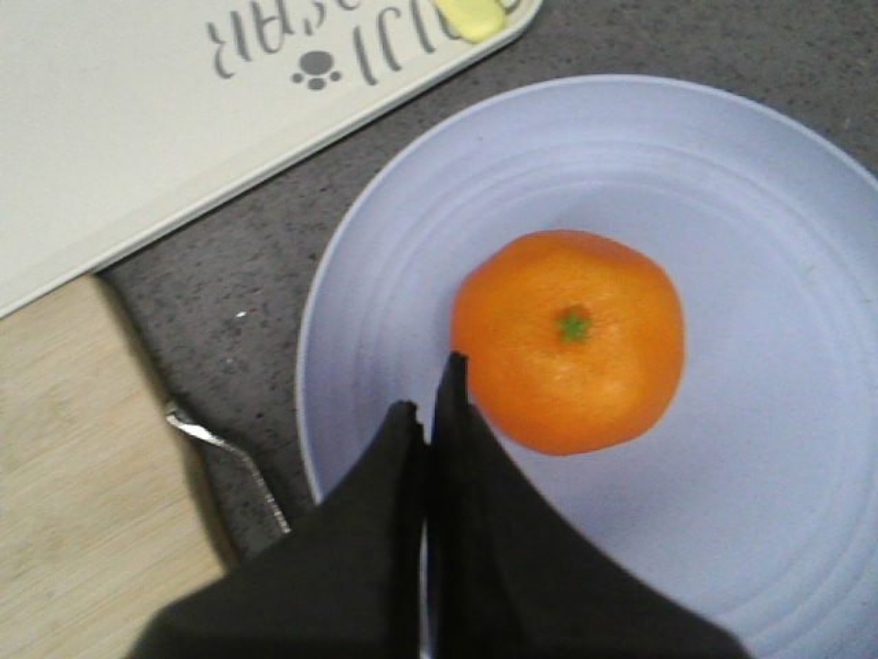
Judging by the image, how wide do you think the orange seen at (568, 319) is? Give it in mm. 70
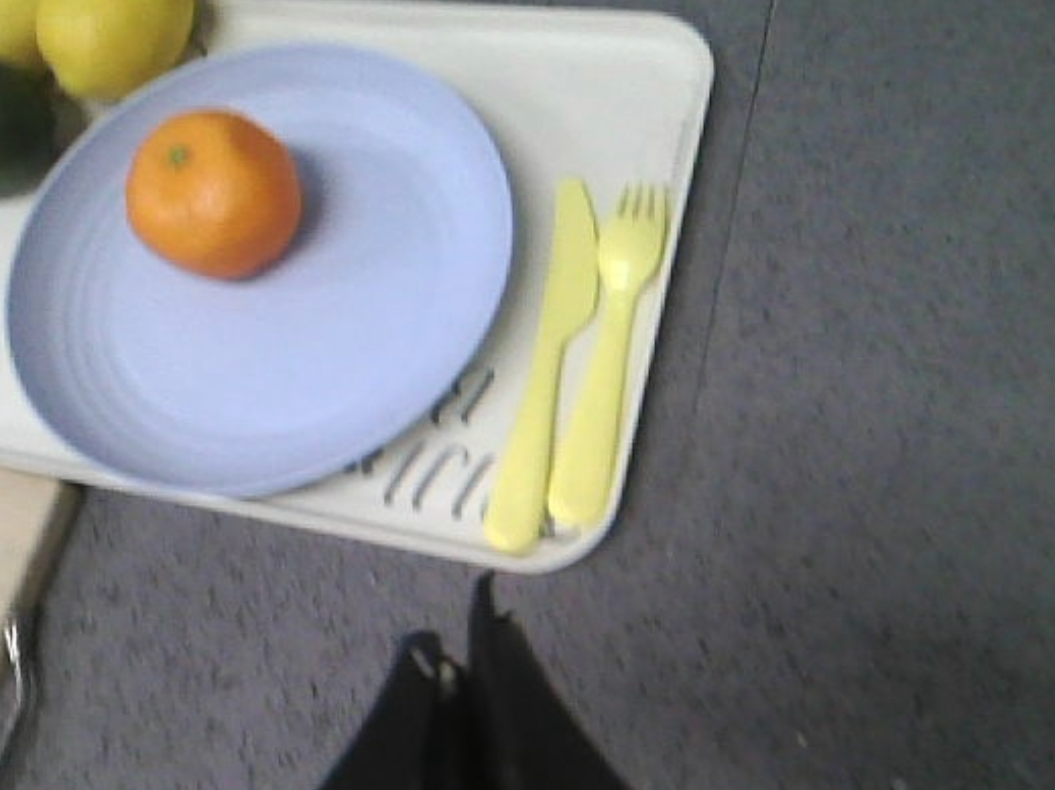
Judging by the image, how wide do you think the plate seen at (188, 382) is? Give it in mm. 222
